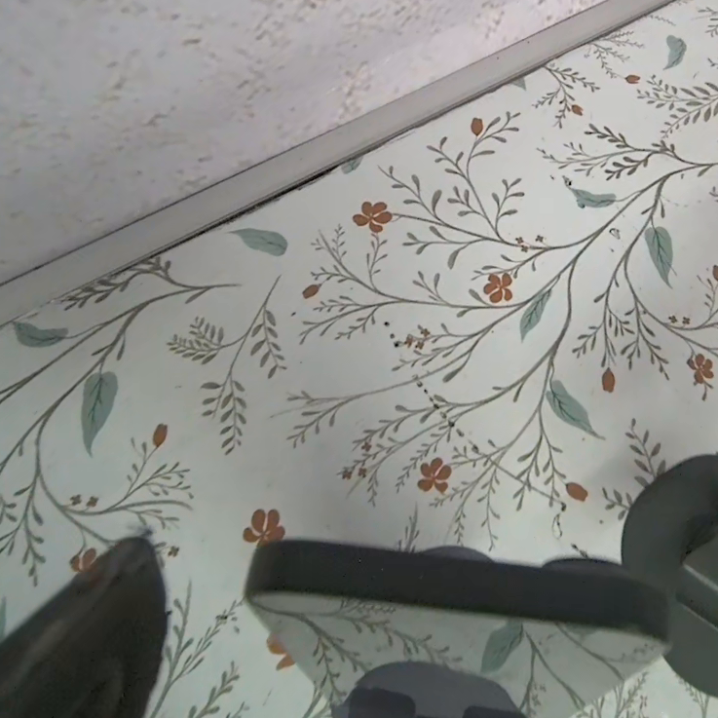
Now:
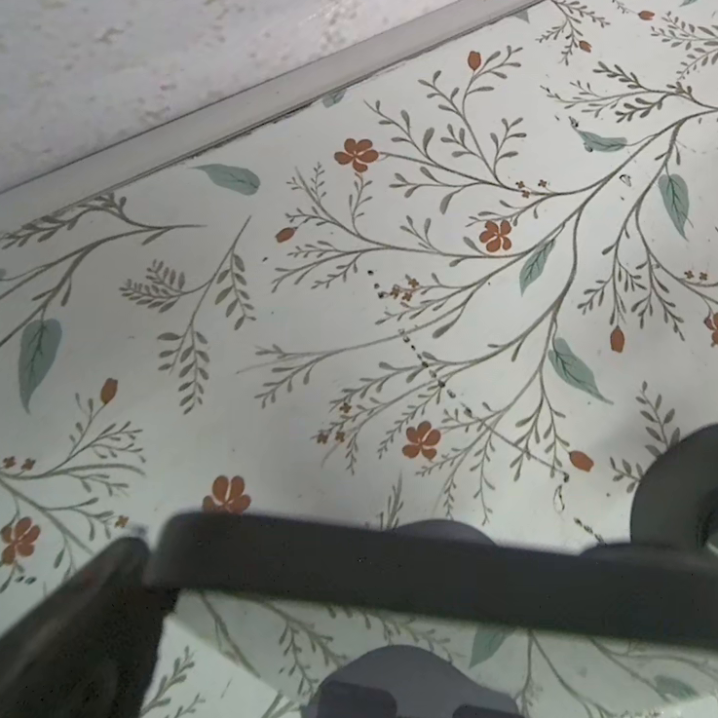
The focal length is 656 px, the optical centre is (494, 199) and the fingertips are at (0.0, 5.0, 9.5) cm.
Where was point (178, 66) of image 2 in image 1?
[214, 141]
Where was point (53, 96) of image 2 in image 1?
[106, 173]
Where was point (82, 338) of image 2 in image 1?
[135, 388]
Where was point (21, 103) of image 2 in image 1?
[80, 180]
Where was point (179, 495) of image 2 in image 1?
[223, 527]
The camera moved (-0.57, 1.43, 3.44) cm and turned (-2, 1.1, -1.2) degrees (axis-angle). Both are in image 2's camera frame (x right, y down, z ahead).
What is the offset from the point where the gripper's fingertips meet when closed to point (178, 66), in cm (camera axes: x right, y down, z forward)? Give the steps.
In image 1: (214, 141)
Lens distortion: small, but non-square pixels can throw off triangulation
Depth ≈ 29.6 cm
Right of the camera ≈ -14.2 cm
Down from the camera ≈ -5.6 cm
Offset = (right, down, depth) − fingertips = (-14.2, -5.6, 29.6) − (0.0, 5.0, 9.5) = (-14.2, -10.6, 20.1) cm
If I closed now, would that point be between the fingertips? no
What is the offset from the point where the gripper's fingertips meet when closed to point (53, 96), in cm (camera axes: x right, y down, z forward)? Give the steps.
In image 1: (106, 173)
Lens distortion: small, but non-square pixels can throw off triangulation
Depth ≈ 27.0 cm
Right of the camera ≈ -18.1 cm
Down from the camera ≈ -3.9 cm
Offset = (right, down, depth) − fingertips = (-18.1, -3.9, 27.0) − (0.0, 5.0, 9.5) = (-18.1, -8.9, 17.5) cm
If I closed now, would that point be between the fingertips? no
